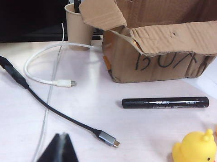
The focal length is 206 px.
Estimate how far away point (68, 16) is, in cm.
43.9
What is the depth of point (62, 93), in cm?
34.7
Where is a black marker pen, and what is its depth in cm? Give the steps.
Location: (165, 102)
Edge pixels: (121, 103), (209, 102)
Size in the image = √((209 − 121)² + (103 − 102)²) = 88 px
Real size ≈ 14.0 cm
Depth = focal length × real size / size in the image = 206 × 14.0 / 88 = 32.8 cm
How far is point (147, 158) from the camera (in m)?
0.25
